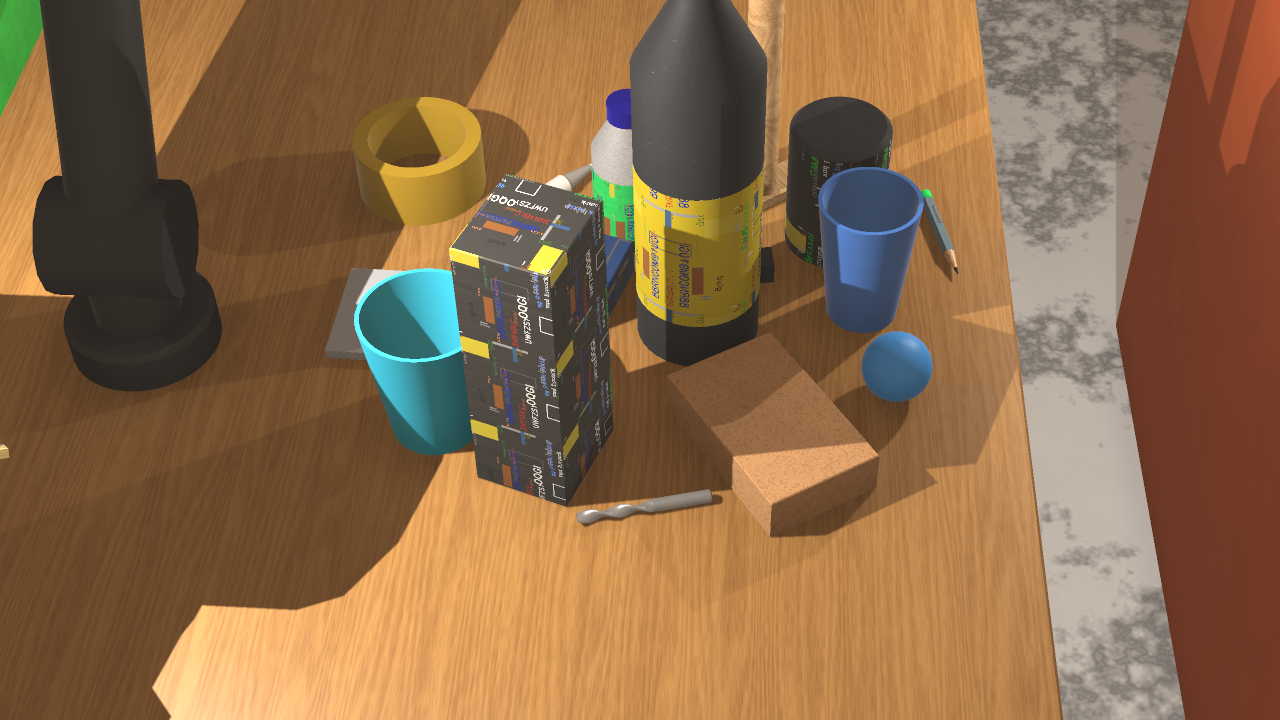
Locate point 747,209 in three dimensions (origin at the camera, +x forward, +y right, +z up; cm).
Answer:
(123.1, 7.1, 10.0)

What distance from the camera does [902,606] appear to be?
116.7 cm

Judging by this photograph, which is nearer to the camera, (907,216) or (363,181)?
(907,216)

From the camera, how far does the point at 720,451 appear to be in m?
1.230

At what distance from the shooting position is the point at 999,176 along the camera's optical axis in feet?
7.974

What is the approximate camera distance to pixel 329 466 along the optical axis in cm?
125.9

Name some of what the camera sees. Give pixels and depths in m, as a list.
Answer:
- box (772,433): 1.227 m

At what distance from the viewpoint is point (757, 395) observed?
1252mm

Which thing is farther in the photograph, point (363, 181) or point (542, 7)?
point (542, 7)

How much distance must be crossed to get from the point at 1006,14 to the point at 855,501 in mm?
1619

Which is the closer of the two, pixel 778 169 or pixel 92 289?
pixel 92 289

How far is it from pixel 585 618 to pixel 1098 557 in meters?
0.975

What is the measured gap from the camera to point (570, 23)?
1.614 m

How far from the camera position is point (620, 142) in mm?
1320

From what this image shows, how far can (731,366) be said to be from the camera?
1.271m

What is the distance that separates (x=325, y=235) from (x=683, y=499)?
1.270 feet

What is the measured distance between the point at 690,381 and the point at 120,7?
0.445 metres

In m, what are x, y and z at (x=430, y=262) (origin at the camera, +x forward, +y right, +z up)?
(1.401, -0.158, 0.074)
